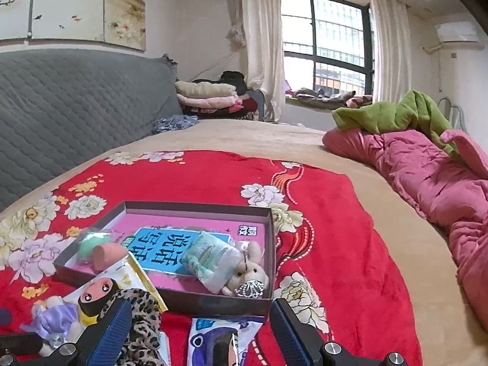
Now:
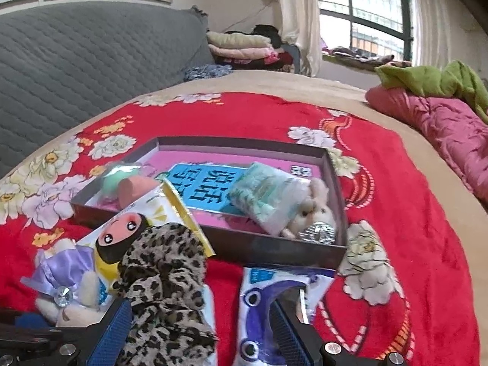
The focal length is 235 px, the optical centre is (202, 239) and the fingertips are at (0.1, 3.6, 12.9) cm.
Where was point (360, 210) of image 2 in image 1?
[296, 262]
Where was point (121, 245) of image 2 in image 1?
[98, 303]
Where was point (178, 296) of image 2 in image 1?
[140, 340]
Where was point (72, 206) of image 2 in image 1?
[55, 266]
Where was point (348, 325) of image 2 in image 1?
[275, 358]
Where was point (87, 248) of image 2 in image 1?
[72, 304]
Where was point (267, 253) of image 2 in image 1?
[210, 307]
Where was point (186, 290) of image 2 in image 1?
[145, 336]
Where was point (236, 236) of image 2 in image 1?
[185, 295]
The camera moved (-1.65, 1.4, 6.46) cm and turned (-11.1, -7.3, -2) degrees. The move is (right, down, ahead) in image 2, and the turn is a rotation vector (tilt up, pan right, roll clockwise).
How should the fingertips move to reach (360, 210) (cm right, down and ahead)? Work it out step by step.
Match in image 1: (296, 262)
Lens distortion: too large to triangulate
Depth by eye ≈ 24.3 cm
Right of the camera ≈ 19.7 cm
Down from the camera ≈ -3.6 cm
From the fingertips = (right, down, depth) − fingertips = (19.7, -3.6, 24.3) − (0.1, 3.6, 12.9) = (19.6, -7.2, 11.4) cm
Between the fingers? no
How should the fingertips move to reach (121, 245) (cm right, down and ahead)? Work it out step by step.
Match in image 1: (98, 303)
Lens distortion: too large to triangulate
Depth by eye ≈ 18.7 cm
Right of the camera ≈ -6.7 cm
Down from the camera ≈ 0.5 cm
From the fingertips = (right, down, depth) − fingertips = (-6.7, 0.5, 18.7) − (0.1, 3.6, 12.9) = (-6.8, -3.1, 5.8) cm
Between the fingers? no
